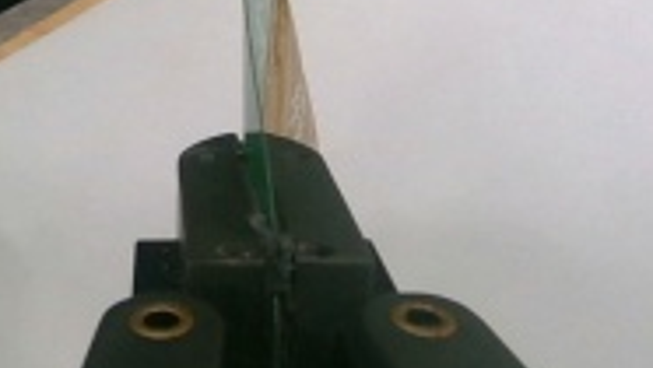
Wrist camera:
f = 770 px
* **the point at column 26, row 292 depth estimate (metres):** 0.350
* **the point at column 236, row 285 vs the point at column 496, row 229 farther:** point at column 496, row 229
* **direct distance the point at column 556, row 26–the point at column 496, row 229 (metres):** 0.124
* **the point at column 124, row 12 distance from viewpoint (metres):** 0.456
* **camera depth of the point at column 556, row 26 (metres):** 0.407
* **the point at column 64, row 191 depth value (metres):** 0.382
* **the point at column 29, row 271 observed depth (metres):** 0.356
